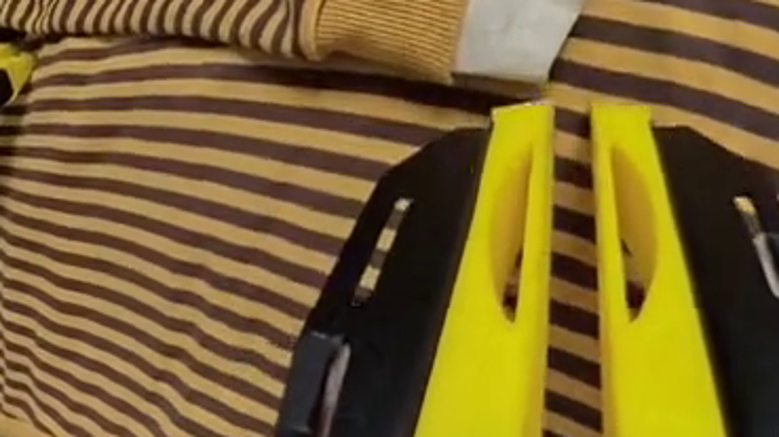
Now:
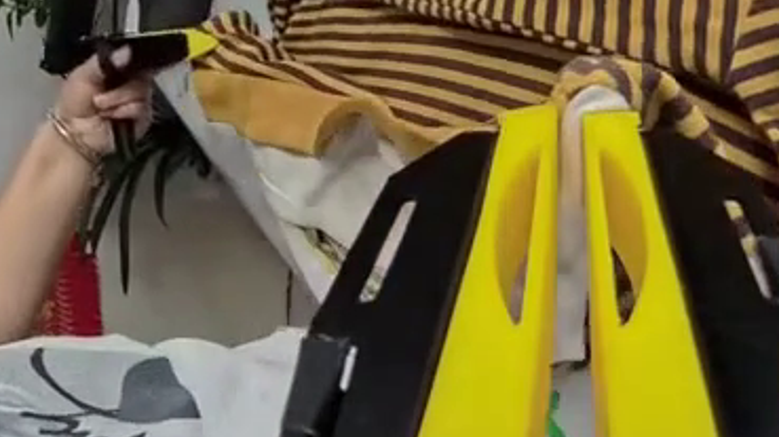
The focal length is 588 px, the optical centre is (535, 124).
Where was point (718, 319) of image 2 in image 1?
on the gripper
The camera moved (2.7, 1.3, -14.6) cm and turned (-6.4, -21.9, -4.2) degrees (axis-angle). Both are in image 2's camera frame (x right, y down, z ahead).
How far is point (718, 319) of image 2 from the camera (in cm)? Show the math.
Same point in image 1: it moves with the camera, so can't triangulate
Depth by eye ≈ 7.3 cm
